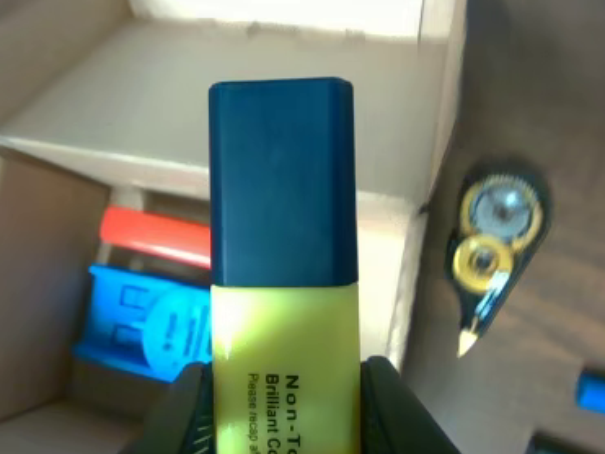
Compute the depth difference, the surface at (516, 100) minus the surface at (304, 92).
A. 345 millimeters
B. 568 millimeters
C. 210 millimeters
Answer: C.
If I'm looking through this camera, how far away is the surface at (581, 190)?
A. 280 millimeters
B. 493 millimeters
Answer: A.
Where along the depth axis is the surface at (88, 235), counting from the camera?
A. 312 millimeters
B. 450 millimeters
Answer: A.
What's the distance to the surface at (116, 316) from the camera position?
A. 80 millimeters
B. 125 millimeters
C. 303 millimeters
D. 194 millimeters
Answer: C.
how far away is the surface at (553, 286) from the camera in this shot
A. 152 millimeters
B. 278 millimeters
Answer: B.
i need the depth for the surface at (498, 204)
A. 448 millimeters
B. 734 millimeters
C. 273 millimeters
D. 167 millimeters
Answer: C.
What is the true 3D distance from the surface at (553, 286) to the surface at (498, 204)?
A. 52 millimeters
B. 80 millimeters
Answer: A.
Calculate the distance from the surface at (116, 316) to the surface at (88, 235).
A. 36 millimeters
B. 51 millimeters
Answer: B.
